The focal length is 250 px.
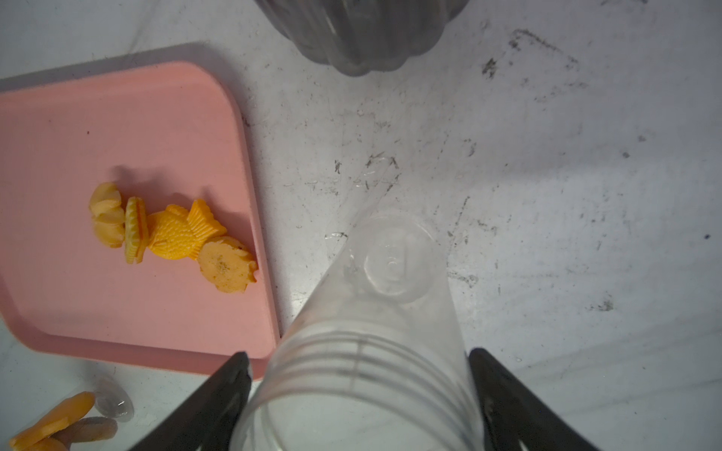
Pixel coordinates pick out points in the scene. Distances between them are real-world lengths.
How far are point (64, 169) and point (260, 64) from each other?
0.190 metres

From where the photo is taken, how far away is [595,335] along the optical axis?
157 millimetres

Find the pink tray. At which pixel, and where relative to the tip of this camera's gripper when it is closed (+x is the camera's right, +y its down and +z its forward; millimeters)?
(58,117), offset (-225, -122, 95)

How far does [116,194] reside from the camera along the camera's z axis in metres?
0.181

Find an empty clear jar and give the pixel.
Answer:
[375,312]

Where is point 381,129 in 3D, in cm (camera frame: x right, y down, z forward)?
(1.5, -5.0, 15.0)

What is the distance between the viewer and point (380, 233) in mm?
164

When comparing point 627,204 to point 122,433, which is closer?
point 627,204

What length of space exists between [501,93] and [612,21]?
0.168 feet

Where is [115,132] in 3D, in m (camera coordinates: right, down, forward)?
(-0.175, -0.059, 0.183)

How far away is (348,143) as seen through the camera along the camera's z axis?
0.156m

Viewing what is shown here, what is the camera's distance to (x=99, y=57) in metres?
0.174

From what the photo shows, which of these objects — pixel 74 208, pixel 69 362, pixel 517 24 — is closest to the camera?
pixel 517 24

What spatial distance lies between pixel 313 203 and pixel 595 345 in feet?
0.650

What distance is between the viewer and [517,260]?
154mm

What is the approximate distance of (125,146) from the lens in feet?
0.605

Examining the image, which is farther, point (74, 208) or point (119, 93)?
point (74, 208)

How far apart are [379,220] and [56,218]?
28.1 cm

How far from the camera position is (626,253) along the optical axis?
141mm
